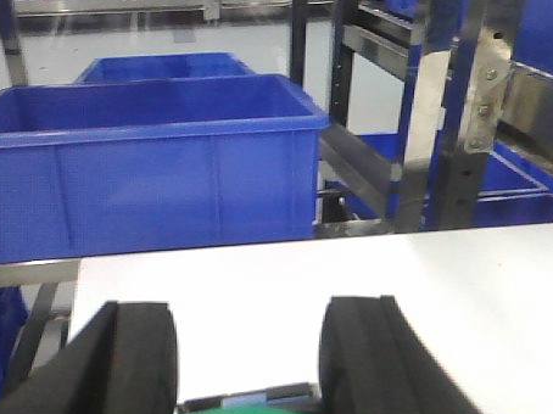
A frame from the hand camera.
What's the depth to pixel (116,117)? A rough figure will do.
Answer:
Looking through the camera, pixel (116,117) is about 1.00 m away.
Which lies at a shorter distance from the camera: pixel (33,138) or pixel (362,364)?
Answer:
Of pixel (33,138) and pixel (362,364), the one in front from the camera's view is pixel (362,364).
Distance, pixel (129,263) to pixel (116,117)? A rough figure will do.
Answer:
Measured in 3D, the distance from pixel (129,263) to pixel (116,117) is 0.41 m.
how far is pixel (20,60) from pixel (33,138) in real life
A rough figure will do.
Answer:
Pixel (33,138) and pixel (20,60) are 0.72 m apart.
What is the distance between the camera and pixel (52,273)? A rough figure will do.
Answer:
Measured from the camera, pixel (52,273) is 0.75 m away.
